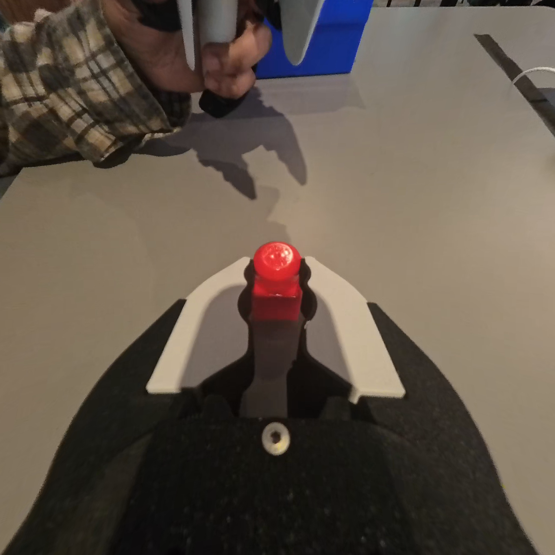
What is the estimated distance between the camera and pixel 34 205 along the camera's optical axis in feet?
0.74

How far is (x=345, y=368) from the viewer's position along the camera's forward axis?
6.8cm

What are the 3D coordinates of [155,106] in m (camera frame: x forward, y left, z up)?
(0.205, 0.108, 0.151)

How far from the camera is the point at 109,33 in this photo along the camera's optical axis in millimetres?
167

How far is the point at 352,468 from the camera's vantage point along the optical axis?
45mm

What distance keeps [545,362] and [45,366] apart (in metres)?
0.34

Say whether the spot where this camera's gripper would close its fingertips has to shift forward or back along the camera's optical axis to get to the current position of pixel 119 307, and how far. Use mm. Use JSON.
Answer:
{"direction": "forward", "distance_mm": 34}

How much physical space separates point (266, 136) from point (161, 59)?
0.381 feet

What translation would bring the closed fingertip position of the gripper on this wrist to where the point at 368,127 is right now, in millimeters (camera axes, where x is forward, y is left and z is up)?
(128, -106, 165)

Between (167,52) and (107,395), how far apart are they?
0.23 m

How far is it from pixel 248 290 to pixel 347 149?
0.23 m

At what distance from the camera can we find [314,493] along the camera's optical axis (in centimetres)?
4.2

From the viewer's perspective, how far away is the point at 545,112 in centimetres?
28.0

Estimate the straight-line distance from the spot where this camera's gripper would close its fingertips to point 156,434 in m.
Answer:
0.11

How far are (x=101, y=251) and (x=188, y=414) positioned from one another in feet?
0.65

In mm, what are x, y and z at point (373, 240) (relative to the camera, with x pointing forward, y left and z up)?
(202, -84, 32)

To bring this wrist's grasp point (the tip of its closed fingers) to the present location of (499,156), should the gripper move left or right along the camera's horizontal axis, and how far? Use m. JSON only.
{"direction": "right", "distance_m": 0.237}

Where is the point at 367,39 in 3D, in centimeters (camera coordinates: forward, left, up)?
(37.0, -14.3, 37.8)

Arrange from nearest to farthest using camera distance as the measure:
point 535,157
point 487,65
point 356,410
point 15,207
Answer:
point 356,410 < point 15,207 < point 535,157 < point 487,65

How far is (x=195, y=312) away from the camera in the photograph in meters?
0.09

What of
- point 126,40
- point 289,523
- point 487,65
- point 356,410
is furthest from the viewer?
point 487,65

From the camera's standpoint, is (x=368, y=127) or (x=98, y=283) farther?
(x=368, y=127)

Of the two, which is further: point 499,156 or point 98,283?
point 499,156

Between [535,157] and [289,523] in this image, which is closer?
[289,523]

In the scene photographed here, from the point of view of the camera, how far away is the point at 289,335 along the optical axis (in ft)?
0.55

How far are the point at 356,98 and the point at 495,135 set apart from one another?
0.17 m

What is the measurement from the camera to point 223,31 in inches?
6.24
